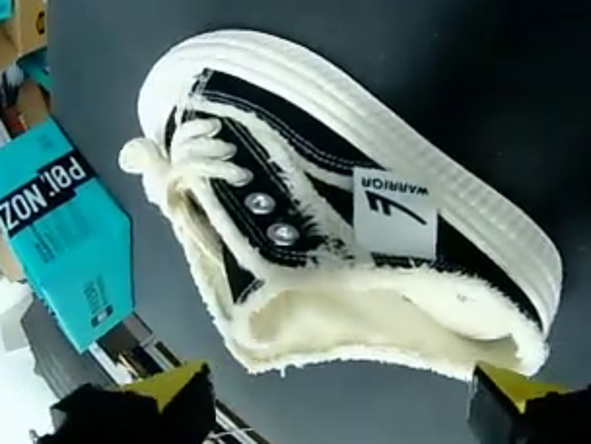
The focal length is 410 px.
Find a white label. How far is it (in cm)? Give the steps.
Location: (393, 209)
Edge pixels: (354, 213), (436, 213)
Apparent size = 436 − 354 = 82 px
Real size ≈ 3.4 cm
Depth = focal length × real size ÷ apparent size = 410 × 3.4 ÷ 82 = 17.0 cm
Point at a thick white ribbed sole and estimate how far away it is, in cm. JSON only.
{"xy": [284, 69], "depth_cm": 18.9}
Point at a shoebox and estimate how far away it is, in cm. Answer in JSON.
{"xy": [65, 228], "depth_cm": 42.0}
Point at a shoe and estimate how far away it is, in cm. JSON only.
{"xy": [337, 240], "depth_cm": 14.9}
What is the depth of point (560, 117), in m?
0.145
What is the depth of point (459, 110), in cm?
17.0
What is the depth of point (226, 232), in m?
0.151
